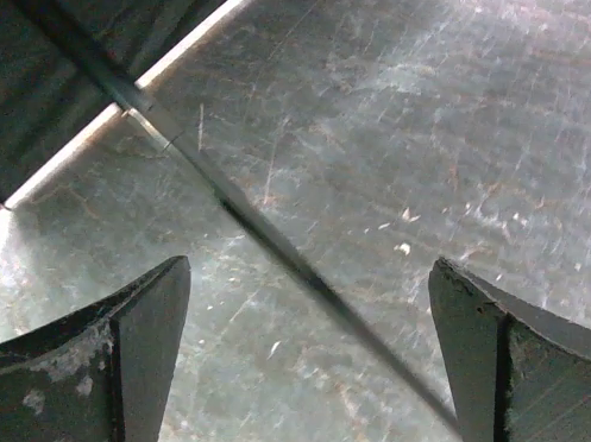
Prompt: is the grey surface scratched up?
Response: Yes, it has scuffs and pale marks all over.

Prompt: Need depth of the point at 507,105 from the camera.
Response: I'd say 33.0 cm.

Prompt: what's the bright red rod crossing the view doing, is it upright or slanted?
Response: Slanted, but it's dark, not red

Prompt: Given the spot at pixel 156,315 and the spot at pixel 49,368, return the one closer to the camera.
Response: I'd say the spot at pixel 49,368.

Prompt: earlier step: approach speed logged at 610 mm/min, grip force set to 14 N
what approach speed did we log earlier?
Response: 610 mm/min

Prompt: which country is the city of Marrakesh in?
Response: Morocco

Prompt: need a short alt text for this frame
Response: A dark rod runs diagonally across a scuffed grey surface, with two dark gripper fingers at the bottom corners.

